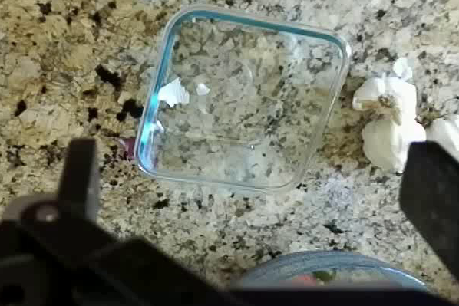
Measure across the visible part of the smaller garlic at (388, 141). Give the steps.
Real size: about 5.5 cm
Edges: (372, 163), (405, 120)
Size in pixels = sqrt((405 - 372)^2 + (163 - 120)^2) = 54 px
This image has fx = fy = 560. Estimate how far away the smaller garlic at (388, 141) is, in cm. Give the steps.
Depth = focal length * real size / size in pixels = 560 * 5.5 / 54 = 57.0 cm
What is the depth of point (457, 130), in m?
0.563
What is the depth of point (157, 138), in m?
0.566
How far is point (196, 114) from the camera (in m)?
0.558
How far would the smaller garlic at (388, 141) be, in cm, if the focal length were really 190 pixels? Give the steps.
Depth = focal length * real size / size in pixels = 190 * 5.5 / 54 = 19.4 cm
